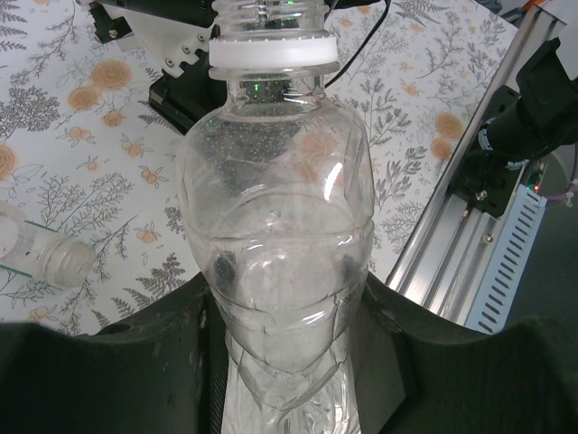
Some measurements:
<question>Check whether the distance from the camera to the plain bottle at pixel (275, 227) exceeds 10 cm. (Y/N)</question>
<answer>N</answer>
<question>distance camera the spot at pixel (275, 356)</question>
<answer>8.9 cm</answer>
<question>What's the depth of the spot at pixel (118, 54) in this frame?</question>
<answer>39.8 cm</answer>
<question>Could you work out the distance between the spot at pixel (427, 57) and the plain bottle at pixel (275, 227)?</question>
<answer>50.8 cm</answer>
<question>Straight-line distance, the spot at pixel (380, 410) to the spot at pixel (92, 135)?</question>
<answer>37.6 cm</answer>
<question>Is the camera closer to the spot at pixel (427, 57) than to the spot at pixel (380, 410)? (Y/N)</question>
<answer>N</answer>
